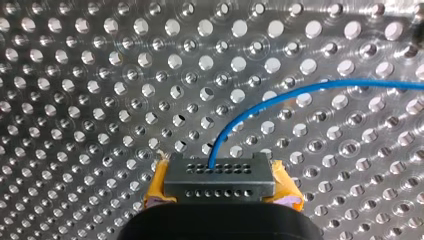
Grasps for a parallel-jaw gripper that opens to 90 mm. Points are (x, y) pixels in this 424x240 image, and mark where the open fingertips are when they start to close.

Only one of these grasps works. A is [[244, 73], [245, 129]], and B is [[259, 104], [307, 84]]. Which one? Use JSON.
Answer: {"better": "A", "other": "finger_hits_object"}

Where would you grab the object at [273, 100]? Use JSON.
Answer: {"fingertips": [[291, 68], [299, 112]]}

